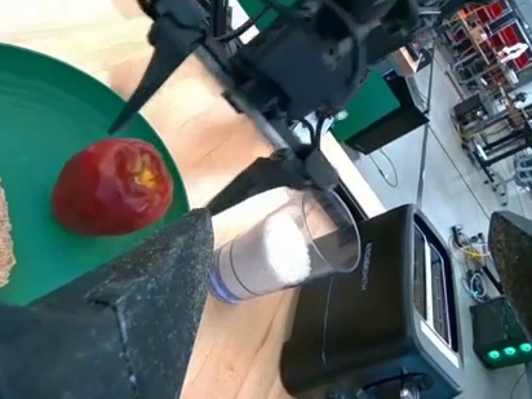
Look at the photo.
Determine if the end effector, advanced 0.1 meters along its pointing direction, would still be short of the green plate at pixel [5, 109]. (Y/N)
Y

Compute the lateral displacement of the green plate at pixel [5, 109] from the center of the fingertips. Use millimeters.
Roughly 251 millimeters to the left.

